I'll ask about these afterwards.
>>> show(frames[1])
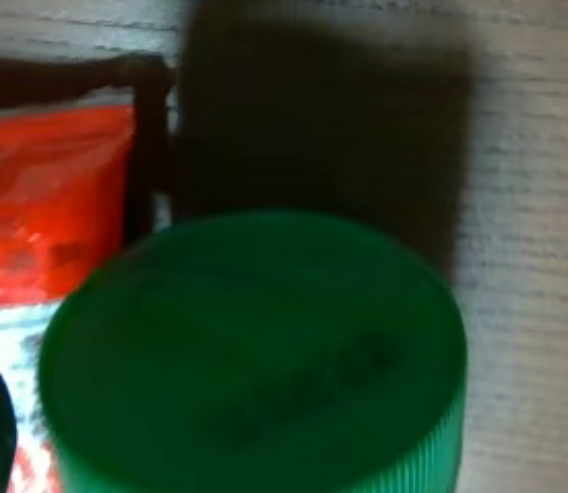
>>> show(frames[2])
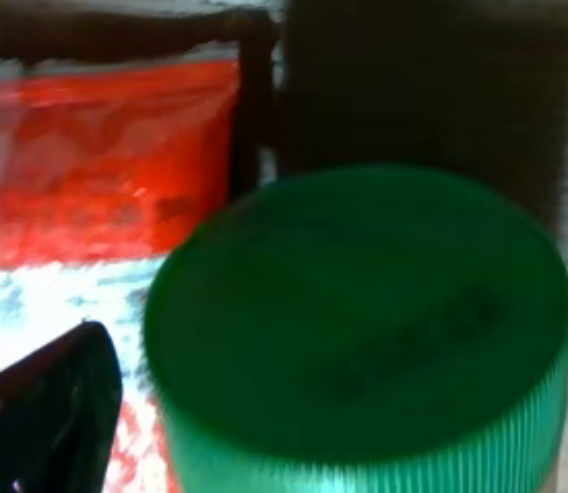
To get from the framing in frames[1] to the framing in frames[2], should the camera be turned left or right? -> left
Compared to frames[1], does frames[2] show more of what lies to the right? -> no
